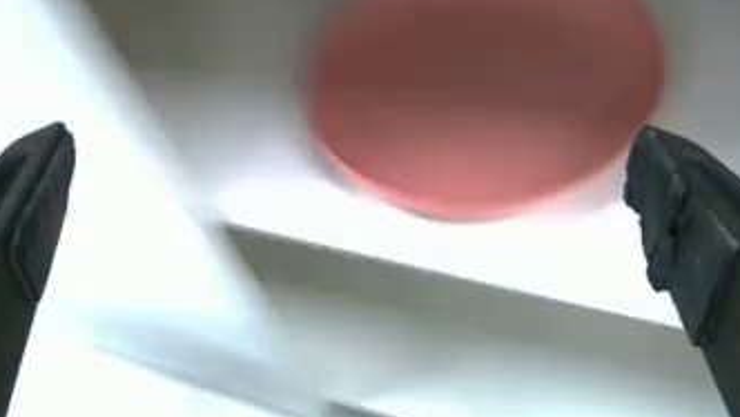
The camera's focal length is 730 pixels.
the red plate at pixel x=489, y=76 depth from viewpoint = 34.1 cm
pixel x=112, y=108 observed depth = 27.2 cm
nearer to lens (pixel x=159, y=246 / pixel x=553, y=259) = pixel x=553, y=259
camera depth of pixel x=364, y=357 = 60.4 cm
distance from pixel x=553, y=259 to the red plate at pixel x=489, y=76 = 9.0 cm
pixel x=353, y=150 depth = 34.4 cm
